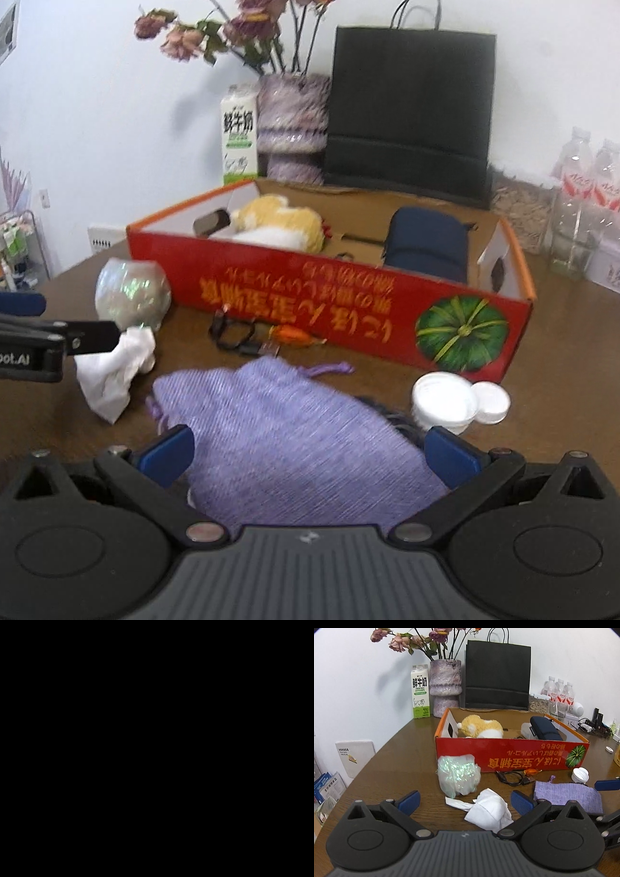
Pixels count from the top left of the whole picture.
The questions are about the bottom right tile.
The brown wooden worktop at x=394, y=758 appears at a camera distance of 30.7 cm.
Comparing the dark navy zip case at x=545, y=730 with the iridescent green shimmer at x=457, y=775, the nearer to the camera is the iridescent green shimmer.
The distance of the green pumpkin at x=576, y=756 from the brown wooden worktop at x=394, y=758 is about 41.5 cm.
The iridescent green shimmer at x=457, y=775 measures 5.8 cm across.
